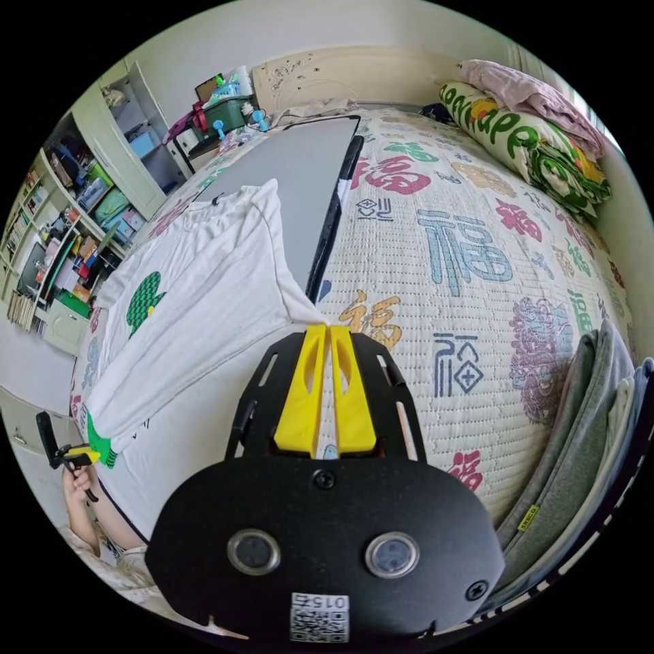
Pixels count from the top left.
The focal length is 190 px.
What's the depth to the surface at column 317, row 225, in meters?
0.294 meters.
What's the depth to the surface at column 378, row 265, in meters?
0.260 meters.
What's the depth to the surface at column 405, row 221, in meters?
0.290 meters.
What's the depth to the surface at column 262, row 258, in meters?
0.285 meters.
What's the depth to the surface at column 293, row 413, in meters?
0.069 meters.
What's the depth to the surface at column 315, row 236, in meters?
0.284 meters.
